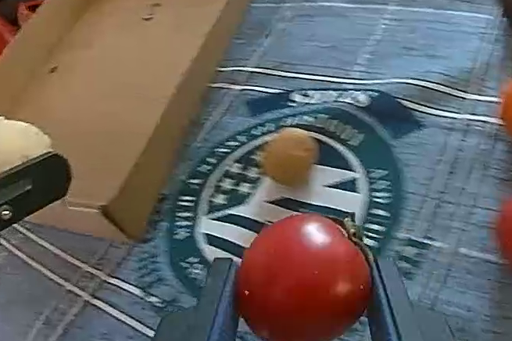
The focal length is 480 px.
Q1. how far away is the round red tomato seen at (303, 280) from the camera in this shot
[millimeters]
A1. Roughly 101 millimeters.

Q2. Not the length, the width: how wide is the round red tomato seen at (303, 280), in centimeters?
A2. Roughly 3 centimeters.

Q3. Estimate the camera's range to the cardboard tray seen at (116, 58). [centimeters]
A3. Roughly 35 centimeters.

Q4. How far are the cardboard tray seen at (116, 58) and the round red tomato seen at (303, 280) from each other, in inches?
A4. Best guess: 12 inches.

